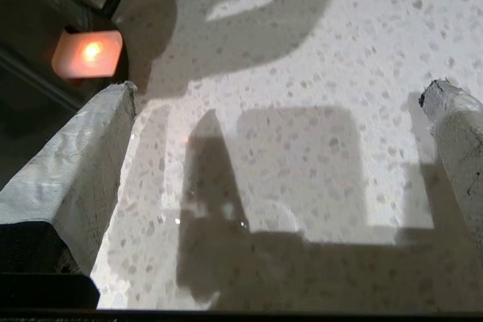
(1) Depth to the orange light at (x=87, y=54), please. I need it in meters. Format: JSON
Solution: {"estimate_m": 0.142}
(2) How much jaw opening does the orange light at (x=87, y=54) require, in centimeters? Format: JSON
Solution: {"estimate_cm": 2.5}
